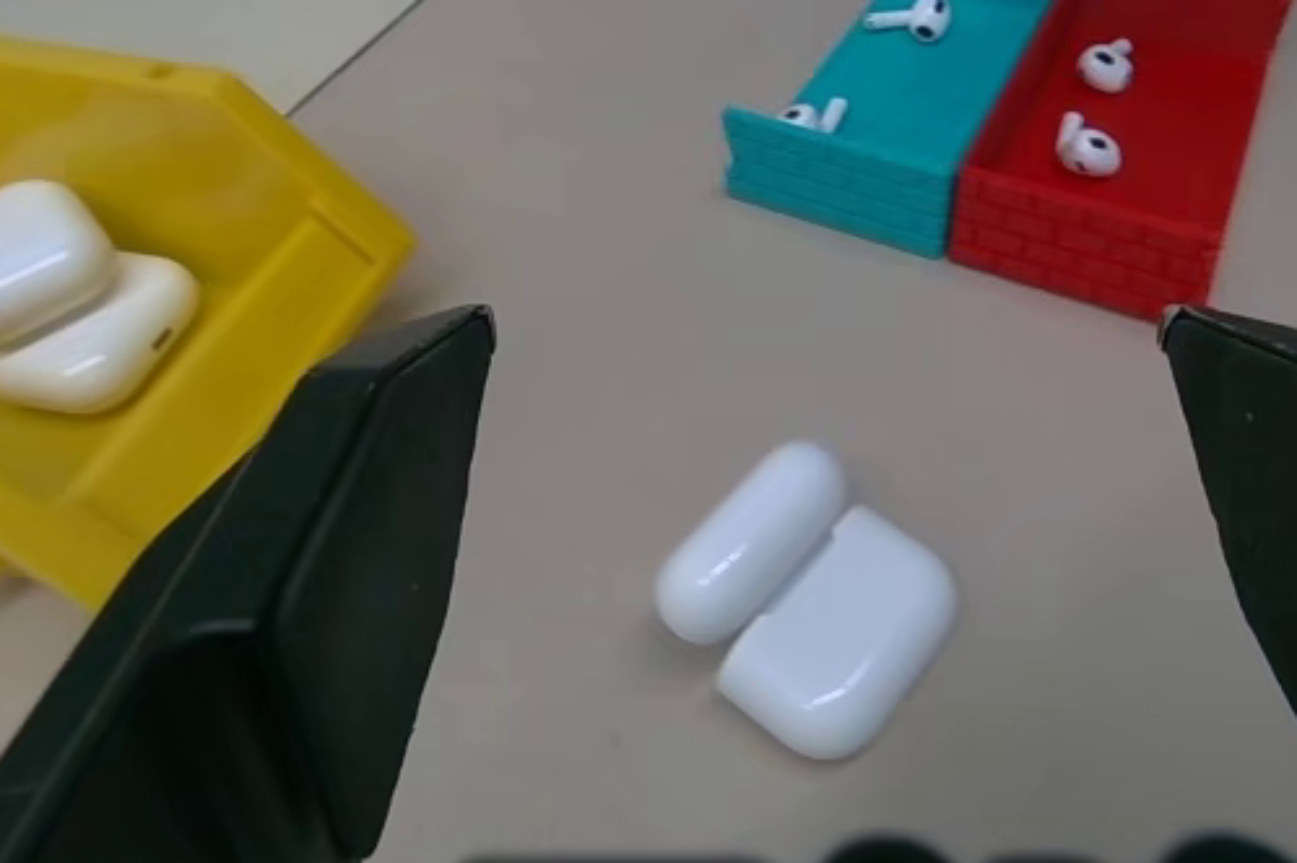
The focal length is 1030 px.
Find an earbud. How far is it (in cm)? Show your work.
Position in the image: (1085, 149)
Opposite edges: (1058, 131), (1116, 171)
Size in the image = sqrt((1116 - 1058)**2 + (171 - 131)**2) = 70 px
True size ~ 2.3 cm
Depth = focal length * true size / size in the image = 1030 * 2.3 / 70 = 33.8 cm
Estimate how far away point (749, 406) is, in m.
0.264
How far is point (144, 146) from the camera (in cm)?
26.0
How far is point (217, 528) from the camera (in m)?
0.063
